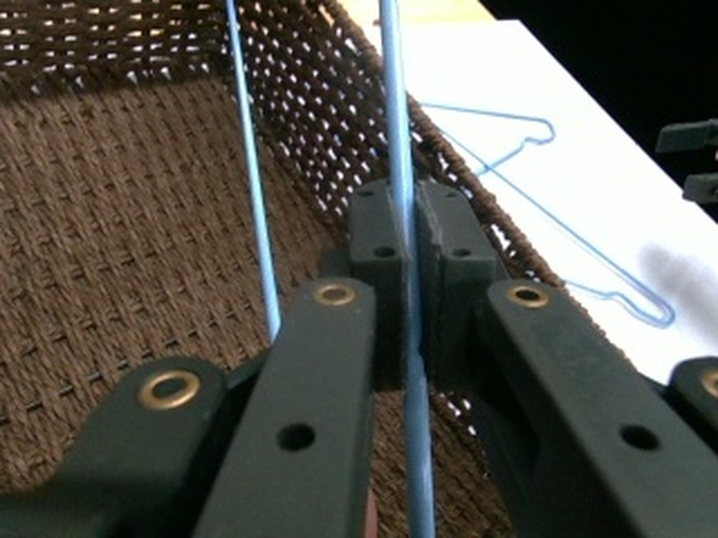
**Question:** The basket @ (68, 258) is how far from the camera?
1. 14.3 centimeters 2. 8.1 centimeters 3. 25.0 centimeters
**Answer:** 3

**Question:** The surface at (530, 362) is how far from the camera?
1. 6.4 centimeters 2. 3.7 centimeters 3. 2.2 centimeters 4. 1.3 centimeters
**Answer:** 1

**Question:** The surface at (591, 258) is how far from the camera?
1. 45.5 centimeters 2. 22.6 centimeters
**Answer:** 1

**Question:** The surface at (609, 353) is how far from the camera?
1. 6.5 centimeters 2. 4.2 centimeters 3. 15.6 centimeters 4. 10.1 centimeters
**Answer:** 1

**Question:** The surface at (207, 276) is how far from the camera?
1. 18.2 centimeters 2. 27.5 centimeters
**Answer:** 2

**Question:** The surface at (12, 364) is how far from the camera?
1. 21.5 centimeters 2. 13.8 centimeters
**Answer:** 1

